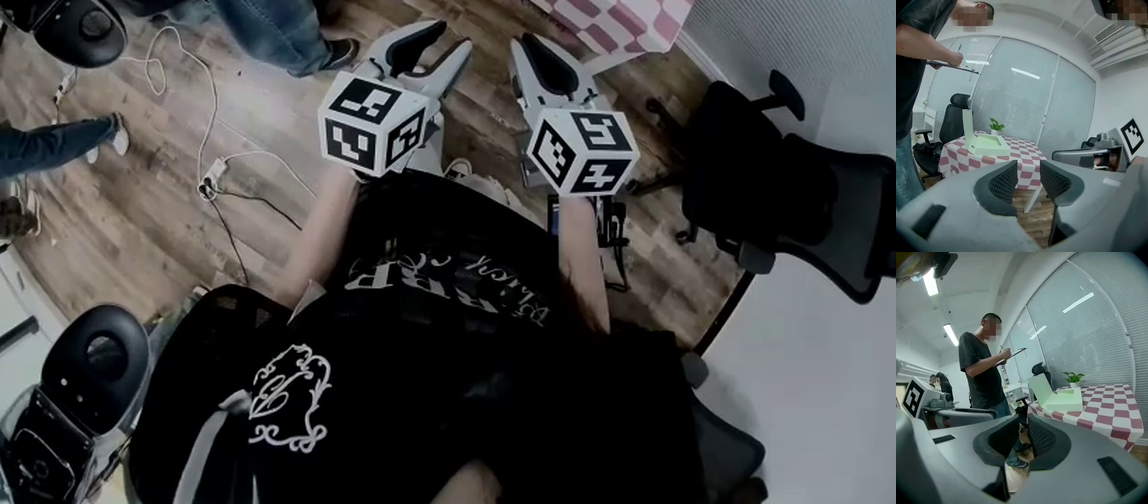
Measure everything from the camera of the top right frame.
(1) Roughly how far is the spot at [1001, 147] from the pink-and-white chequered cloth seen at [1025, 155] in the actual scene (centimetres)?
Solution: Estimated: 21.2 cm.
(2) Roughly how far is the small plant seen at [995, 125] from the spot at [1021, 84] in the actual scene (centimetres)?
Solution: Estimated: 68.5 cm.
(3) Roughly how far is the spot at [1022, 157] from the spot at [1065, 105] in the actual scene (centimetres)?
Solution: Estimated: 109.0 cm.
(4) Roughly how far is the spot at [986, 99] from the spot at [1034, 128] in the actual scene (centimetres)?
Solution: Estimated: 80.5 cm.
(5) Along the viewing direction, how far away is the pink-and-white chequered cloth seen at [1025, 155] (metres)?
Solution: 0.607 m, roughly.
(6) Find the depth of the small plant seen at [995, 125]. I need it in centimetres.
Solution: 86.9 cm or so.
